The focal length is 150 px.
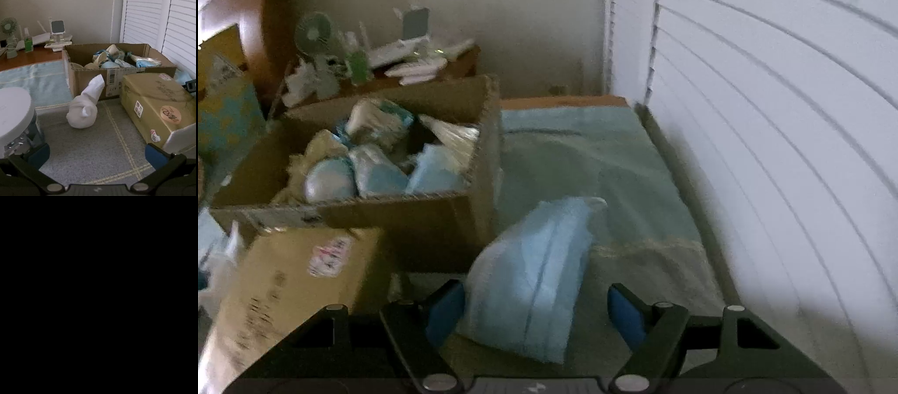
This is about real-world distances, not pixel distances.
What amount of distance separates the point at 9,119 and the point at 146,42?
2.324 ft

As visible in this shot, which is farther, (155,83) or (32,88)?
(32,88)

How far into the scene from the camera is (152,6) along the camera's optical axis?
556mm

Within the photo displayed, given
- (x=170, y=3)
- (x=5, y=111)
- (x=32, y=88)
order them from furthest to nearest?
(x=170, y=3) → (x=32, y=88) → (x=5, y=111)

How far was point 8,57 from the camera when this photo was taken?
24.21 inches

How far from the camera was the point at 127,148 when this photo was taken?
0.637ft

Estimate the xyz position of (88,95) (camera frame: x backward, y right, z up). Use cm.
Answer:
(-23.0, -1.5, 0.5)

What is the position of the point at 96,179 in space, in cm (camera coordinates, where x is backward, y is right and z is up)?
(-15.7, -0.2, -9.8)

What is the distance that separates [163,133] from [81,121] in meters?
0.111

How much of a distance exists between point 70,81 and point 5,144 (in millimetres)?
167

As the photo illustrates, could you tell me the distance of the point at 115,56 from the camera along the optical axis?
334mm

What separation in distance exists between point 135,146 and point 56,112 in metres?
0.144

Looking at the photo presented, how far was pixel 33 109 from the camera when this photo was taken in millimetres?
162

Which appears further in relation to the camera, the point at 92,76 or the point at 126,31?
the point at 126,31

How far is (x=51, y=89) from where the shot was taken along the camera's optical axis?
0.303 meters

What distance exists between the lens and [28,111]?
14.9cm

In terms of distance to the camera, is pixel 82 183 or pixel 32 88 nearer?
pixel 82 183

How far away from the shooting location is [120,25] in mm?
910

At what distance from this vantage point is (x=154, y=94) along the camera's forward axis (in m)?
0.194

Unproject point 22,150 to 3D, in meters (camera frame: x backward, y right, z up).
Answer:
(-0.151, -0.091, -0.061)

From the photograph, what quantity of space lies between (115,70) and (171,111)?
117mm

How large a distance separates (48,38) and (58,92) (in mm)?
583

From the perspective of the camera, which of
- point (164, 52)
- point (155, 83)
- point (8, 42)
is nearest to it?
point (155, 83)
